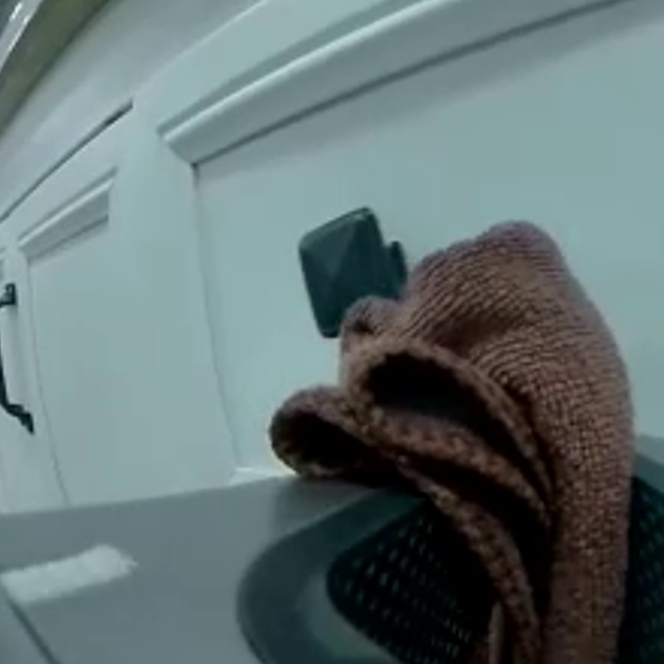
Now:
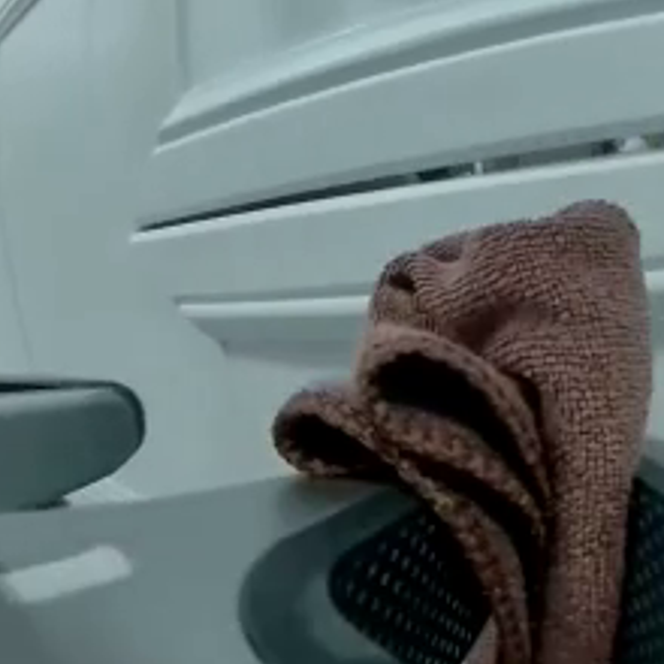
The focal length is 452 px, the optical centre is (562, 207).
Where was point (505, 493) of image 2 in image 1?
on the gripper
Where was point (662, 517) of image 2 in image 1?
on the gripper
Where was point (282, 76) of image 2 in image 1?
hidden
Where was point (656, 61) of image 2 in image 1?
out of view
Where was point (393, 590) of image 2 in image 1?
on the gripper
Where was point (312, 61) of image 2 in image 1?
hidden
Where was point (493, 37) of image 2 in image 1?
hidden
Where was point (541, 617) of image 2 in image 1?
on the gripper
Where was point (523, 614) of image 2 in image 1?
on the gripper
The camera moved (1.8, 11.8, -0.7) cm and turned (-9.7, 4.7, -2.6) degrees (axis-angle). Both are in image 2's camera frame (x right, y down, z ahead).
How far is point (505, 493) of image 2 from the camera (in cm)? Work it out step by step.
Match in image 1: it moves with the camera, so can't triangulate
Estimated depth: about 7.3 cm
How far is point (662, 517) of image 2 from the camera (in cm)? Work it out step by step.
Match in image 1: it moves with the camera, so can't triangulate
Estimated depth: about 7.2 cm
